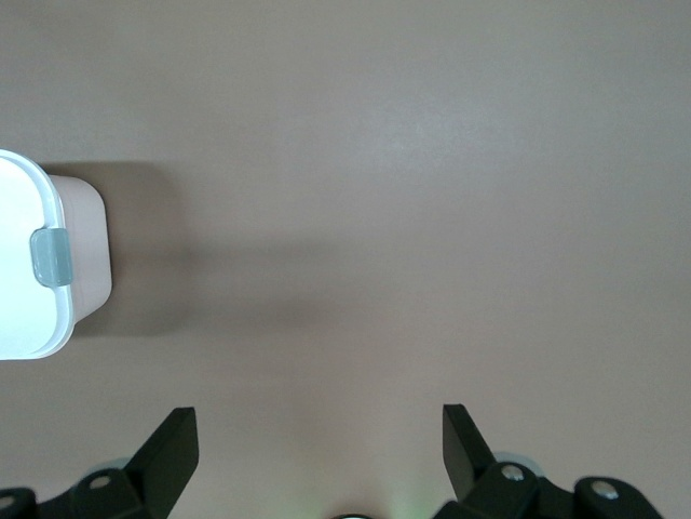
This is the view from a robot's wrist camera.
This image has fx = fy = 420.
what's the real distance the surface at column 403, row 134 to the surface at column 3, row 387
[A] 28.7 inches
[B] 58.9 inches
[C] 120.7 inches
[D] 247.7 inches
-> A
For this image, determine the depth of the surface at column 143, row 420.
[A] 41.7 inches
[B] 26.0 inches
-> B
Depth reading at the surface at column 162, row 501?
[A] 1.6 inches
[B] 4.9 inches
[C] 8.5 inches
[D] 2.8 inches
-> B
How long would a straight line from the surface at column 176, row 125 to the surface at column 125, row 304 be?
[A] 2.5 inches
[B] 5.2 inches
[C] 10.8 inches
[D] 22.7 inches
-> C
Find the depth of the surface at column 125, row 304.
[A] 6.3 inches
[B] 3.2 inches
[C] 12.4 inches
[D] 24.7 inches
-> D
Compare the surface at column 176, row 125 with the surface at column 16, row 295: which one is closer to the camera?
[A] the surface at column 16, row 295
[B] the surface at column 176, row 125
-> A
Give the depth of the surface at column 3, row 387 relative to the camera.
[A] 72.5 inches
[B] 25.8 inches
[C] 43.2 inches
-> B
